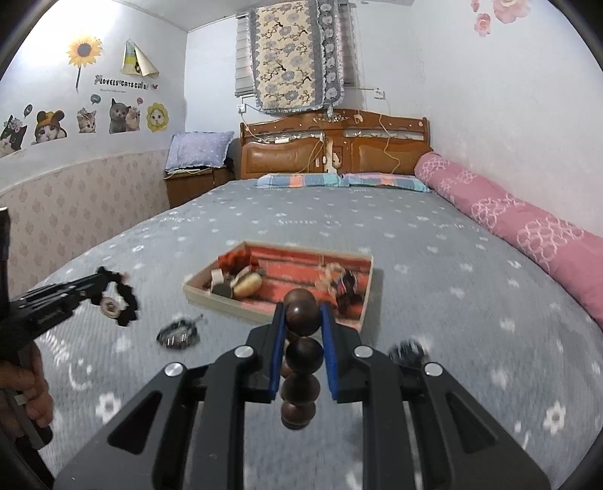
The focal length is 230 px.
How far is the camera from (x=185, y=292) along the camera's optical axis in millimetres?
397

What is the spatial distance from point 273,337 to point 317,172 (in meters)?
1.965

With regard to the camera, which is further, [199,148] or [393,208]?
[199,148]

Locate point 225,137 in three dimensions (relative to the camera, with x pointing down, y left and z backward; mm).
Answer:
(-1045, 726, -1945)

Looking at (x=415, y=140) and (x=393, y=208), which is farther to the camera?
(x=415, y=140)

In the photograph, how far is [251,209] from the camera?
3.519 feet

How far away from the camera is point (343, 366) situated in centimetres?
7.0

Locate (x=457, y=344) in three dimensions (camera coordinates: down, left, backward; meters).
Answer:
(0.146, -0.233, -0.268)

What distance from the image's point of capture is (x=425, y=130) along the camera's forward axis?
173.9 centimetres

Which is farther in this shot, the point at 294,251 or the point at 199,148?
the point at 199,148

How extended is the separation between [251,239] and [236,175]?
165.3 cm

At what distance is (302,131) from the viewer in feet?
6.391

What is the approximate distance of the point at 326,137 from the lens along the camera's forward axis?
1894mm

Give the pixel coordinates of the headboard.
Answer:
(335,147)

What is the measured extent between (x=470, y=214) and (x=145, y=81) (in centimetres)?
266.2

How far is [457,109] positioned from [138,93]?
8.472ft

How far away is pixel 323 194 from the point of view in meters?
1.331

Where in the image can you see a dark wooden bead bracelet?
(302, 352)

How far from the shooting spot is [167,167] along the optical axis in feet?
6.231
